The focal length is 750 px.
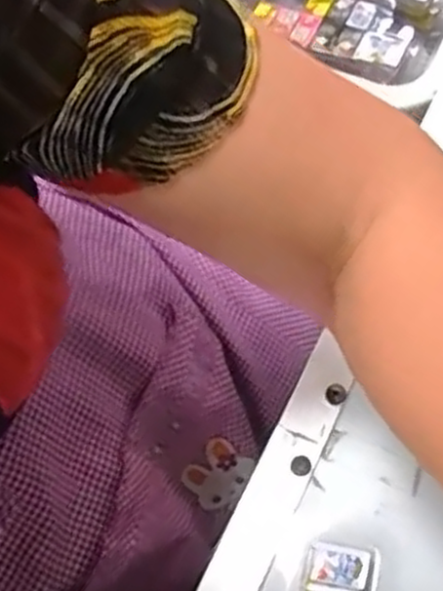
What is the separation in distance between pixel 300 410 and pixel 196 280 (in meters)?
0.119

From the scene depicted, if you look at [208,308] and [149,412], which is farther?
[208,308]

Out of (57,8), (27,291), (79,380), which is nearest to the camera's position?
(57,8)

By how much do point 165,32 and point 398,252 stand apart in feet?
0.313

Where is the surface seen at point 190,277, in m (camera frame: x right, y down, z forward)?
(-0.017, -0.010, 0.442)

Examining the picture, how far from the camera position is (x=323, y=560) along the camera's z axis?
316 mm

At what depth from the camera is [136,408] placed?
0.384 meters

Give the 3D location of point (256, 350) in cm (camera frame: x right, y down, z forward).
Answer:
(2.1, 3.3, 44.5)

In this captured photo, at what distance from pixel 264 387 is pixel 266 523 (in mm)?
116

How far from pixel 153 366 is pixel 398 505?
14.4 cm

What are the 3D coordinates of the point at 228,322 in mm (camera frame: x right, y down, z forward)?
(5, 16, 442)

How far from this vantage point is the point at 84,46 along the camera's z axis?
20.9 centimetres

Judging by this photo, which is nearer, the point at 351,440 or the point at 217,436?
the point at 351,440

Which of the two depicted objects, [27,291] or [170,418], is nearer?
[27,291]

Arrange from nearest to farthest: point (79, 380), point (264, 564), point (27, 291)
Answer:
point (27, 291), point (264, 564), point (79, 380)

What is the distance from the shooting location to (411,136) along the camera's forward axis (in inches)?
10.29

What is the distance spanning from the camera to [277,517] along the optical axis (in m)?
0.337

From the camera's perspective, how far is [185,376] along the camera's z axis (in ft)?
1.339

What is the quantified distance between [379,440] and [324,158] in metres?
0.164

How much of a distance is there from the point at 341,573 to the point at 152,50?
223mm

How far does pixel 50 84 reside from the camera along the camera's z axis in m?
0.210

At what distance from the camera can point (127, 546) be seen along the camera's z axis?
1.202 ft

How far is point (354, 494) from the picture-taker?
0.338 m
